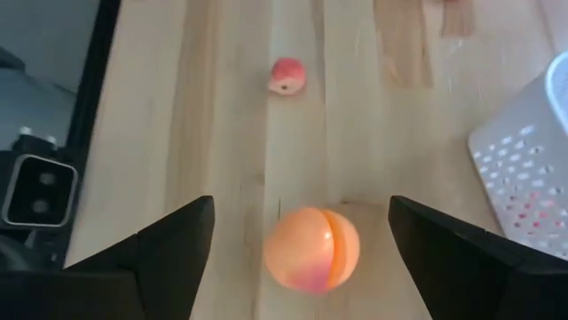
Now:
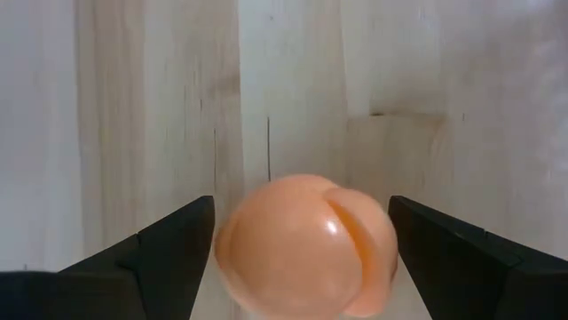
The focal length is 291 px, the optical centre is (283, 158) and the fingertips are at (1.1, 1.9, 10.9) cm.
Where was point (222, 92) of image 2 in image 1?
[253, 182]
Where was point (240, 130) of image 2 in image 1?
[262, 207]
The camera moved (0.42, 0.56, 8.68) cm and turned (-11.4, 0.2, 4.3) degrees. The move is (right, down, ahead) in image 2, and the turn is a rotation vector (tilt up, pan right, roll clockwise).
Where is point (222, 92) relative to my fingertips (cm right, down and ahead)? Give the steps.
Same point in image 1: (253, 182)
Lens distortion: small
Corrected for the turn = (253, 182) rotated by (11.4, -0.2, -4.3) degrees = (252, 126)
Shift in y = 126 - 92 = 34 px
Pixels from centre = 126 - 158 = -32 px
Depth = (focal length * move down - pixels from centre * move ahead) / shift = (291 * 0.56 - (-32) * 8.68) / 34 = (162.96 - (-277.76)) / 34 = 440.72 / 34 = 13.0 cm
Right of the camera = (x - centre x) * depth / focal length = (222 - 283) * 13.0 / 291 = -2.7 cm
Down from the camera = (y - centre y) * depth / focal length = (92 - 158) * 13.0 / 291 = -2.9 cm
Offset = (right, down, depth) - fingertips = (-2.7, -2.9, 13.0) - (1.1, 1.9, 10.9) = (-3.8, -4.8, 2.1) cm
Between the fingers? no
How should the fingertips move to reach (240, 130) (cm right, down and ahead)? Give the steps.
Same point in image 1: (262, 207)
Lens distortion: small
Corrected for the turn = (262, 207) rotated by (11.4, -0.2, -4.3) degrees = (263, 150)
Shift in x = 263 - 240 = 23 px
Pixels from centre = 263 - 283 = -20 px
Depth = (focal length * move right - pixels from centre * move ahead) / shift = (291 * 0.42 - (-20) * 8.68) / 23 = (122.22 - (-173.6)) / 23 = 295.82 / 23 = 12.9 cm
Right of the camera = (x - centre x) * depth / focal length = (240 - 283) * 12.9 / 291 = -1.9 cm
Down from the camera = (y - centre y) * depth / focal length = (130 - 158) * 12.9 / 291 = -1.2 cm
Offset = (right, down, depth) - fingertips = (-1.9, -1.2, 12.9) - (1.1, 1.9, 10.9) = (-3.0, -3.1, 2.0) cm
Between the fingers? no
